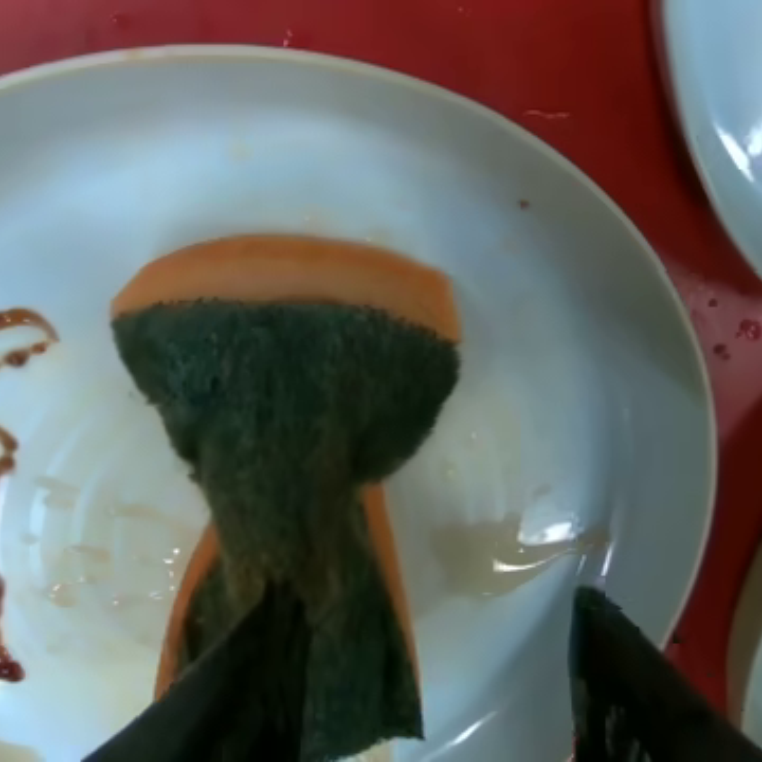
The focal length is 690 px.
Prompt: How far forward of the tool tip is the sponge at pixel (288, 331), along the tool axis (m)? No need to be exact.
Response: About 0.02 metres, forward only.

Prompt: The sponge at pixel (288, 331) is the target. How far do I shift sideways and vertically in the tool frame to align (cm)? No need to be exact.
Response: Shift 2 centimetres to the left and 4 centimetres up.

